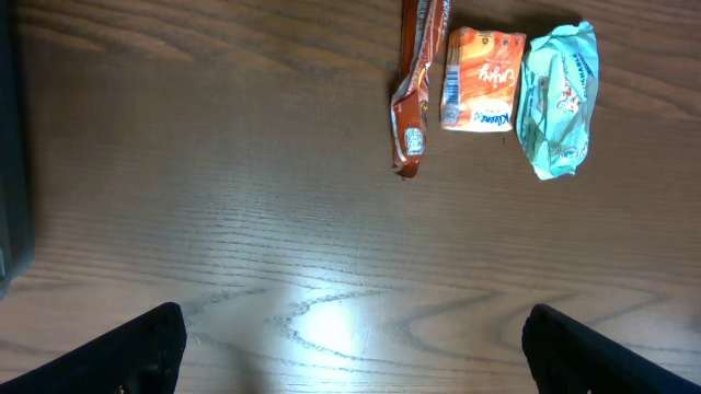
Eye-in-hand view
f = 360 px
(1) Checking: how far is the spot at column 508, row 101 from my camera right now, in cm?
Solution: 26.5 centimeters
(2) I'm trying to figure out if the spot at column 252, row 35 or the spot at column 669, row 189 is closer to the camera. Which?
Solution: the spot at column 252, row 35
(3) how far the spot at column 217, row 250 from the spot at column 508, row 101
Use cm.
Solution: 25.9 centimeters
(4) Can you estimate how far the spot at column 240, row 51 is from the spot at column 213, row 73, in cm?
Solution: 2.6 centimeters
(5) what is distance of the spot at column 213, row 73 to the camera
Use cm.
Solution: 26.5 centimeters
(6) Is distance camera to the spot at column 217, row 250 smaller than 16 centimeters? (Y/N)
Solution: N
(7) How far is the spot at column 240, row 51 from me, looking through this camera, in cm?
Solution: 26.4 centimeters
